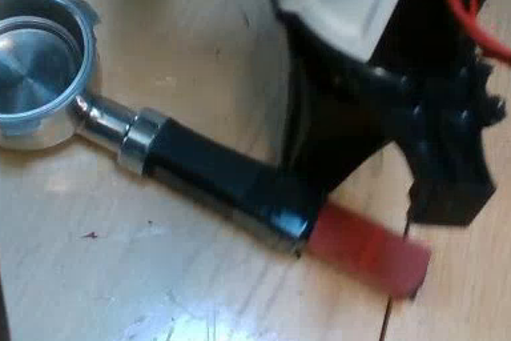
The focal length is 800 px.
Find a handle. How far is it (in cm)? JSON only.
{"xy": [260, 196], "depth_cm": 31.5}
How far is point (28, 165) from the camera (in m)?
0.331
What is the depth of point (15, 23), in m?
0.325
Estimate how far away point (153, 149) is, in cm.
32.0
